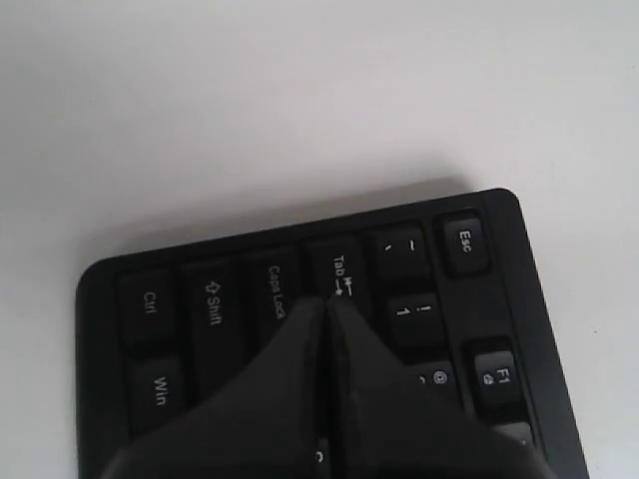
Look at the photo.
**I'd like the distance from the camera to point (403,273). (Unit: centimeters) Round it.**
Its depth is about 15 cm.

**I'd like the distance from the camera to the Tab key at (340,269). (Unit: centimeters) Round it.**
Its depth is about 15 cm.

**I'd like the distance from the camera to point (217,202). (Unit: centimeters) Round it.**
Its depth is about 17 cm.

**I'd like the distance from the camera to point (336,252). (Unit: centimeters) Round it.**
Its depth is about 15 cm.

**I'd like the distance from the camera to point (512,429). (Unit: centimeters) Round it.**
Its depth is about 14 cm.

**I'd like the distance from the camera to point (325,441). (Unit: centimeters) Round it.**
Its depth is about 14 cm.

